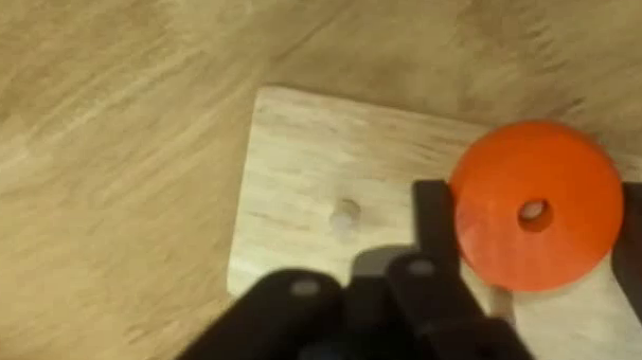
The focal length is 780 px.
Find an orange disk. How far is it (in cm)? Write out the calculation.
Pixel: (536, 155)
Edge pixels: (484, 134), (581, 278)
Apparent span = √((581 - 484)² + (278 - 134)²) = 174 px
Real span ≈ 3.6 cm
Distance = focal length · real span / apparent span = 780 · 3.6 / 174 = 16.1 cm
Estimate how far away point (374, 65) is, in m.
0.195
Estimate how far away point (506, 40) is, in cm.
19.1
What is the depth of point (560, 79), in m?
0.191
